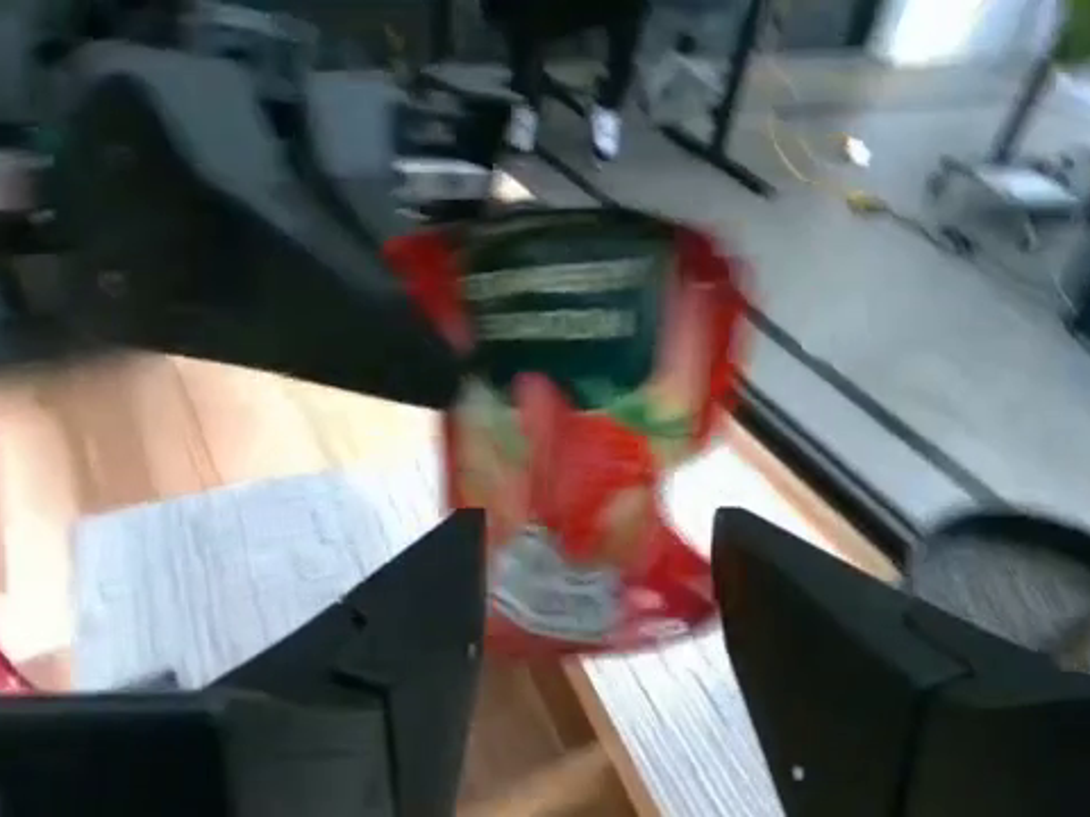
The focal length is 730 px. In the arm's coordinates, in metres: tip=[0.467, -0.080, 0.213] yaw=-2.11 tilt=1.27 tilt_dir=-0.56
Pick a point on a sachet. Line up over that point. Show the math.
Sachet: pixel (584, 432)
Spot straight below the gripper: (615, 538)
Error right in the image ≈ -0.005 m
Error up in the image ≈ 0.010 m
Image right, in the arm's axes = (cos(yaw), sin(yaw)) = (cos(-2.11), sin(-2.11)) = (-0.513, -0.858)
Image up, in the arm's axes = (-sin(yaw), cos(yaw)) = (0.858, -0.513)
Move = error right × image right + error up × image up = -0.005 × (-0.513, -0.858) + 0.010 × (0.858, -0.513) = (0.011, -0.001) m
New position = tip + move = (0.467, -0.080) + (0.011, -0.001) = (0.478, -0.081) m
Length of the move = √(0.011² + (-0.001)²) = 0.011 m
Lined up before moving (within 0.02 m)? 0.011 < 0.02, so yes
